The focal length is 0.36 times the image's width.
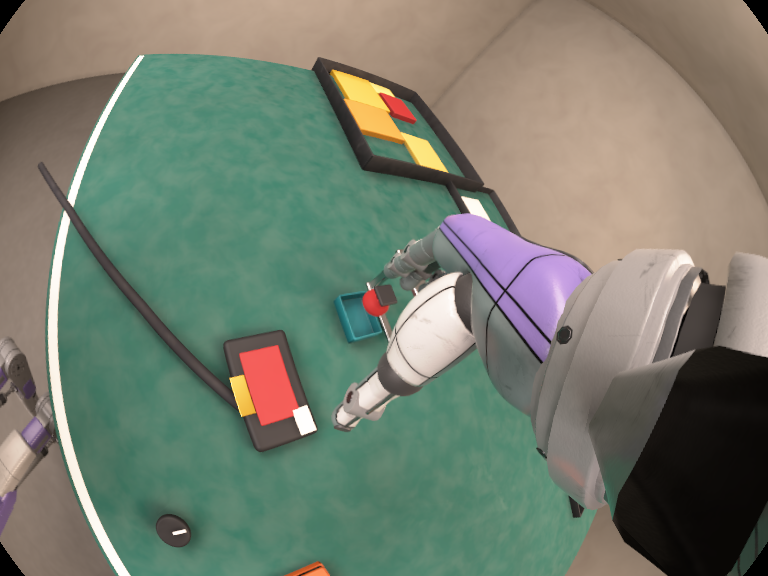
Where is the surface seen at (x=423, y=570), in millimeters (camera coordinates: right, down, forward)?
(67, 480, 292)

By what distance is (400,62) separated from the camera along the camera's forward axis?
2.238 m

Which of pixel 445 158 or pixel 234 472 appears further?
pixel 445 158

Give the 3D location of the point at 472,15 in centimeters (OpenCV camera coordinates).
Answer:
(90.9, -279.9, 175.8)

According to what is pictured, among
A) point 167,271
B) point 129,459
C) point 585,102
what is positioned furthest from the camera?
point 585,102

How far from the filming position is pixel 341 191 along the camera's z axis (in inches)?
22.56

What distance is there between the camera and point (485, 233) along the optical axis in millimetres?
96

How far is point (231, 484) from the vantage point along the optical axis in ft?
0.807

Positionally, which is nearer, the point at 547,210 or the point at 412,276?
the point at 412,276

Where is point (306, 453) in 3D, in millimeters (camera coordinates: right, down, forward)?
(-104, 223, 318)

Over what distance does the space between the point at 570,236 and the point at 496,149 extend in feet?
3.861

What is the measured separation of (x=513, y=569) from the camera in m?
0.357

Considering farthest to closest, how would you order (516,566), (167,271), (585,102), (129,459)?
(585,102), (516,566), (167,271), (129,459)

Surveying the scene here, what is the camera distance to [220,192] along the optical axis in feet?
1.346

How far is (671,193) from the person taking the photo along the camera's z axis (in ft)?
4.110

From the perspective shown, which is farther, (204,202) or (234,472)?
(204,202)

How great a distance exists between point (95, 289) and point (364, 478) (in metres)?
0.474

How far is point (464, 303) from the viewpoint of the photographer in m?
0.086

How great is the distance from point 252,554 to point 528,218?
2853 millimetres

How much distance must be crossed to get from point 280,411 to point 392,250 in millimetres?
386

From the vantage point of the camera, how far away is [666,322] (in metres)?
0.028

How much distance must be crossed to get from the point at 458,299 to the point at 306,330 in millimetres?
347

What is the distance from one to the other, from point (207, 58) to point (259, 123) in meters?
0.432
